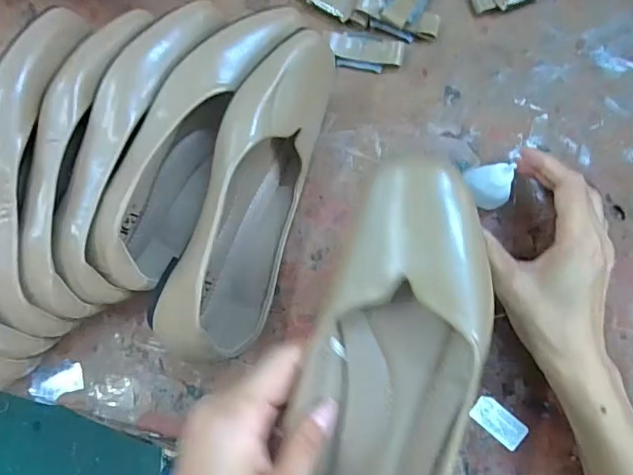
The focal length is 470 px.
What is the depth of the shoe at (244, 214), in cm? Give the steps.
Edge pixels: (310, 28), (192, 358)
Actual size across the line of sight ≈ 24.7 cm
Size in the image = √((310 - 192)² + (358 - 28)²) = 350 px
Depth = focal length × actual size / size in the image = 470 × 24.7 / 350 = 33.2 cm
